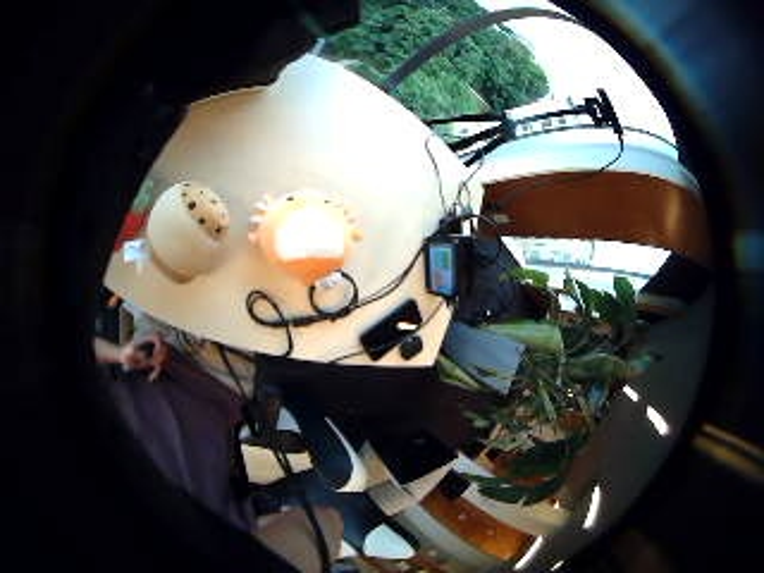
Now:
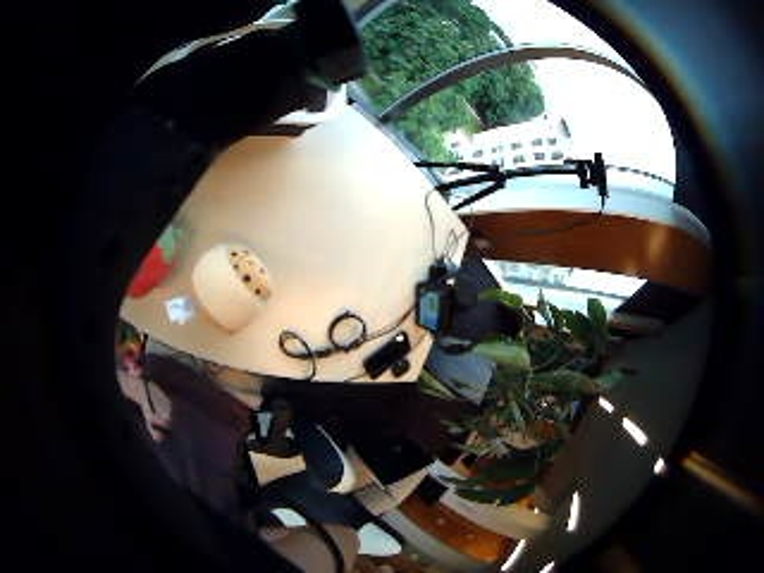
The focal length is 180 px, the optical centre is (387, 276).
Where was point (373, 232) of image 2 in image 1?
[363, 175]
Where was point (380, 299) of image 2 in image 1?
[377, 258]
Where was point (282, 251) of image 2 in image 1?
[252, 194]
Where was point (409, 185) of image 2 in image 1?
[403, 128]
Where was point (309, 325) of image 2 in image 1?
[286, 287]
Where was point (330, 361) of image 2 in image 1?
[314, 333]
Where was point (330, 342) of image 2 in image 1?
[312, 308]
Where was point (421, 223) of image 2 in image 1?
[423, 169]
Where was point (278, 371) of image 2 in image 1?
[247, 342]
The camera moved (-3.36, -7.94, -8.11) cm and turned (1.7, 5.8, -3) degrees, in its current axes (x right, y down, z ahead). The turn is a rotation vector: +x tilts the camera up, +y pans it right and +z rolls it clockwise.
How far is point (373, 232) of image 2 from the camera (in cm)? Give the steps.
In image 1: (363, 175)
Lens distortion: too large to triangulate
Estimated depth ≈ 36.6 cm
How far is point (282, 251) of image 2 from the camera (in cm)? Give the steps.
In image 1: (252, 194)
Lens distortion: too large to triangulate
Estimated depth ≈ 26.4 cm
